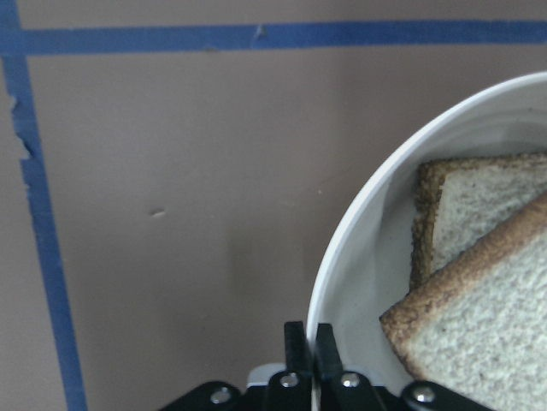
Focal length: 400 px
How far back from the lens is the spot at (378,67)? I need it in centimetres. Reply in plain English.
Its depth is about 18.4 cm.
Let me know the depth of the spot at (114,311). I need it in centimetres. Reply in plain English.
20.1 cm.
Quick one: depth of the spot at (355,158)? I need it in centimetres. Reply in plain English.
Approximately 19.3 cm.
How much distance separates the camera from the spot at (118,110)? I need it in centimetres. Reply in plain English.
I'd say 18.1 cm.
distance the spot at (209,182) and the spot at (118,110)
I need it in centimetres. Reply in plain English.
They're about 5.2 cm apart.
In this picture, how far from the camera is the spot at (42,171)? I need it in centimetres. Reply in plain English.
It's about 18.4 cm away.
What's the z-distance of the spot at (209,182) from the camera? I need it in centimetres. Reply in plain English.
Roughly 19.1 cm.
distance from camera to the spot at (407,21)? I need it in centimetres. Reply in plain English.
The camera is 18.1 cm from the spot at (407,21).
